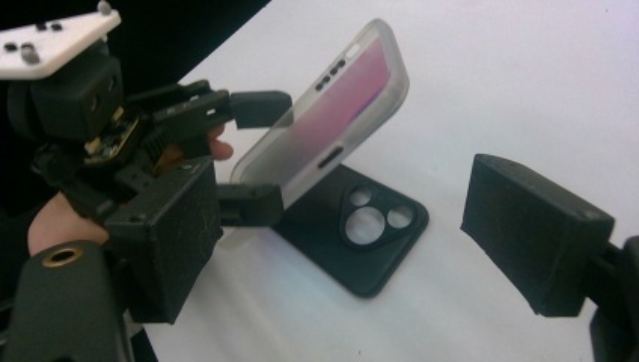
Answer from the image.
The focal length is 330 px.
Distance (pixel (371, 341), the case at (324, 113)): 14.0 centimeters.
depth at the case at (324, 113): 18.5 centimeters.
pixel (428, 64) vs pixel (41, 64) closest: Pixel (41, 64).
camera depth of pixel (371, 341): 20.0 centimeters.
